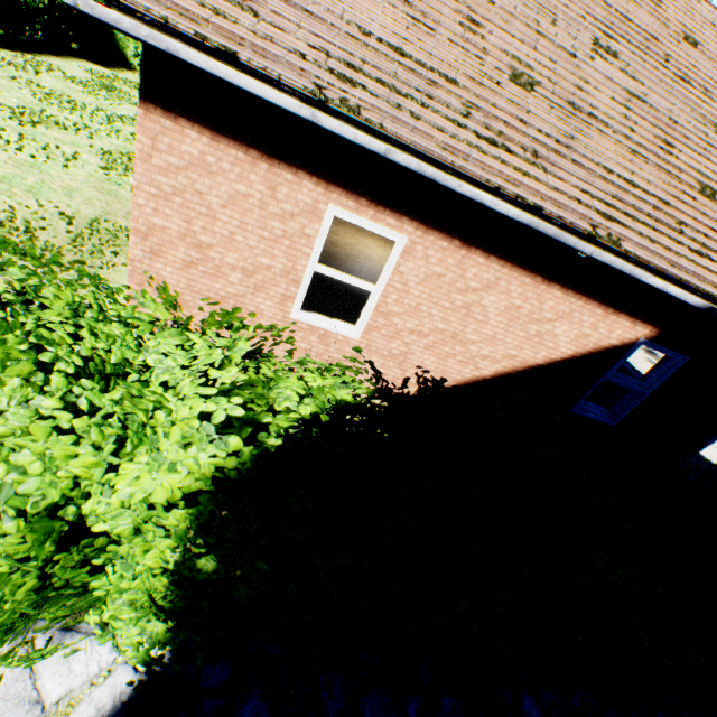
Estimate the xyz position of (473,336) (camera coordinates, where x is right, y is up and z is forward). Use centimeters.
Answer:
(170, 32, 530)

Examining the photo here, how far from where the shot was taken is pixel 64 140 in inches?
376

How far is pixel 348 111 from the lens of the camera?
11.4ft

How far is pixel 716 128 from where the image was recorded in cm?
597

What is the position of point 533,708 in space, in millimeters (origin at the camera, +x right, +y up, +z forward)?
(1576, -3147, 3223)

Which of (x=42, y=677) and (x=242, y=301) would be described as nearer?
(x=42, y=677)

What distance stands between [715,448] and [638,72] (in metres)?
10.8

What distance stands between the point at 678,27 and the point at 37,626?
1174 cm

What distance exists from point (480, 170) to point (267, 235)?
2.54 m

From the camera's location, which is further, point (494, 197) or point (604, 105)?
point (604, 105)

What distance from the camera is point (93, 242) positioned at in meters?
6.23

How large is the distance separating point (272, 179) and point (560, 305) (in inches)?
163

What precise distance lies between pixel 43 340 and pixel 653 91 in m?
8.24

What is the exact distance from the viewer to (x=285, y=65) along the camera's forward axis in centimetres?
337

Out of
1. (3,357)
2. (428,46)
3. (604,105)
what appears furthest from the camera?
(604,105)

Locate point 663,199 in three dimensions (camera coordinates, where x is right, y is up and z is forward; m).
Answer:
(4.20, 2.18, 4.93)

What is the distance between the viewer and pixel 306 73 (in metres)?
3.43

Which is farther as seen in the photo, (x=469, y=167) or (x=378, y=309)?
(x=378, y=309)

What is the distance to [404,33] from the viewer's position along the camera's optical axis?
158 inches

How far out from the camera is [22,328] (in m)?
1.68

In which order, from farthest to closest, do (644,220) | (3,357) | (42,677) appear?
(644,220)
(42,677)
(3,357)

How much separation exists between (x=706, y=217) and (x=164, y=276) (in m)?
7.62

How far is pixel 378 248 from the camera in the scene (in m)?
13.5
